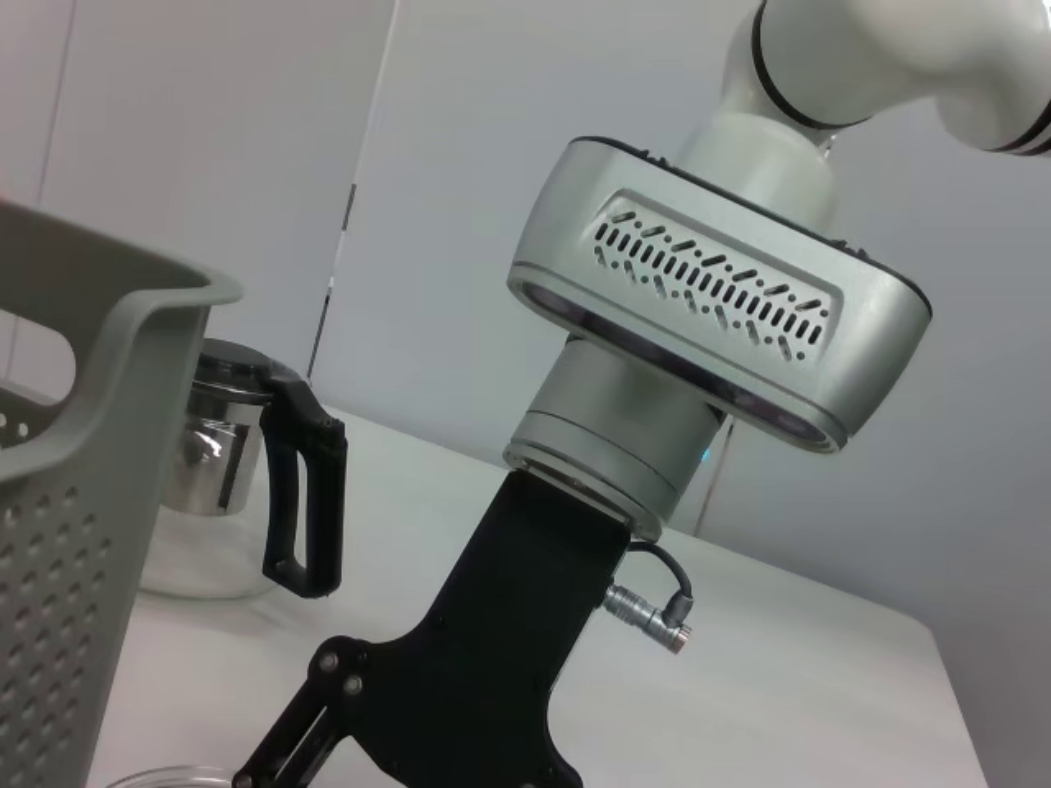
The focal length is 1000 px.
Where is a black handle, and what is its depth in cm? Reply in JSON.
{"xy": [298, 426], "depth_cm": 48.7}
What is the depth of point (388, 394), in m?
0.93
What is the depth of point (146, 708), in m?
0.41
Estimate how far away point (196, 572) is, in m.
0.52
